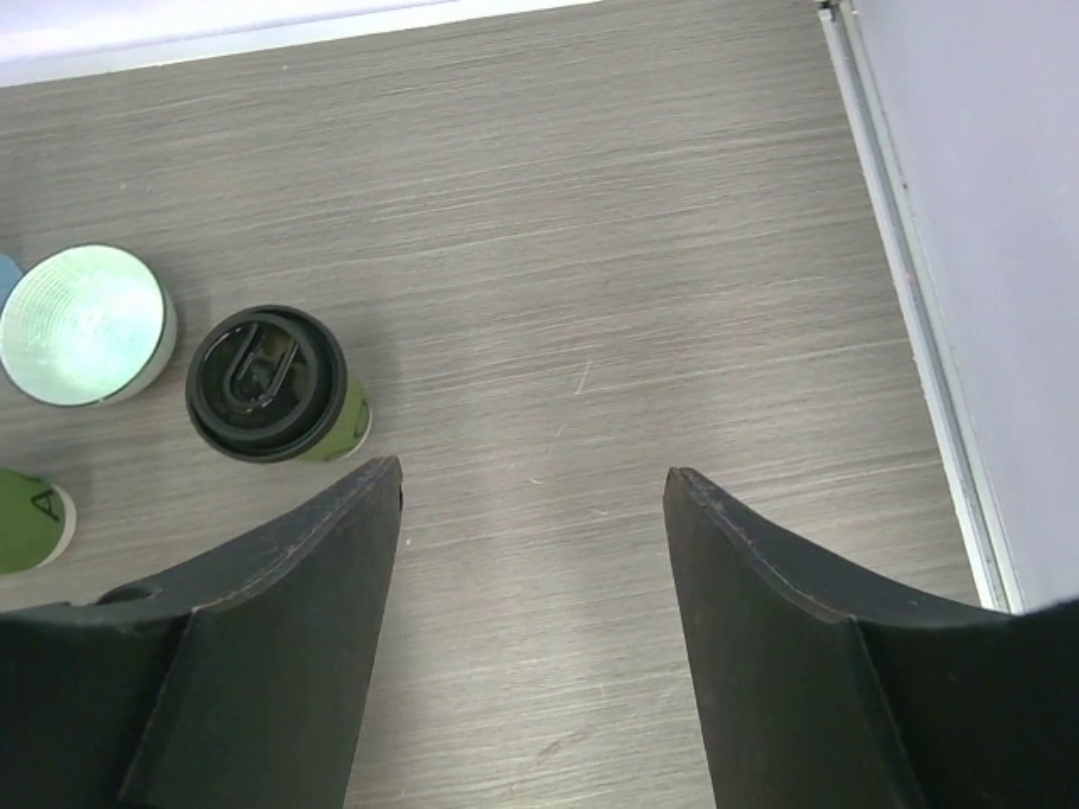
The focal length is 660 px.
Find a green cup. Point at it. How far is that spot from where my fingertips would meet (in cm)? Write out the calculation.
Where the fingertips would meet: at (529, 483), depth ≈ 14.9 cm
Green cup: at (36, 506), depth ≈ 42.0 cm
Ahead = object depth − fingertip depth = 42.0 − 14.9 = 27.1 cm
Right of the fingertips ≈ -32.3 cm
Down from the fingertips ≈ 4.8 cm
Straight-line distance = √(ahead² + right² + down²) = √(27.1² + (-32.3)² + 4.8²) = 42.4 cm
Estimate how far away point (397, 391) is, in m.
0.472
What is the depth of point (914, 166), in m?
0.473
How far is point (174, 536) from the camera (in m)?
0.454
